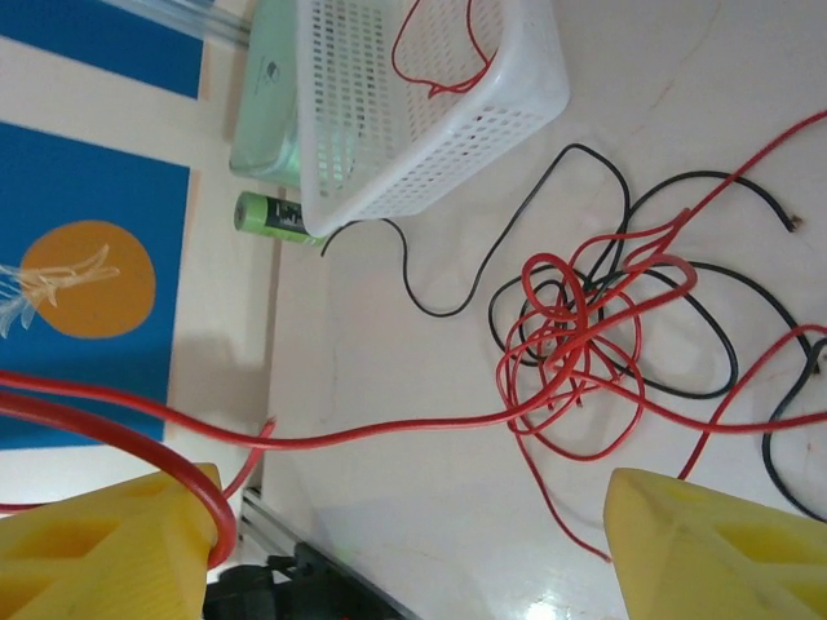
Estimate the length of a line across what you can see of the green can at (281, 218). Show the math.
Physical size ≈ 4.7 cm
Opposite edges: (277, 238), (285, 200)
Apparent size = √((285 - 277)² + (238 - 200)²) = 39 px
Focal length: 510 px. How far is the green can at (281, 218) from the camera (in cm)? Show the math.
Distance = focal length × physical size / apparent size = 510 × 4.7 / 39 = 61.5 cm
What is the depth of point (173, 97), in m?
0.76
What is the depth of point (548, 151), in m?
0.37
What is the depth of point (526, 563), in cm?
35.3
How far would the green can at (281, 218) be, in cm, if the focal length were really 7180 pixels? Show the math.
Distance = focal length × physical size / apparent size = 7180 × 4.7 / 39 = 865.3 cm
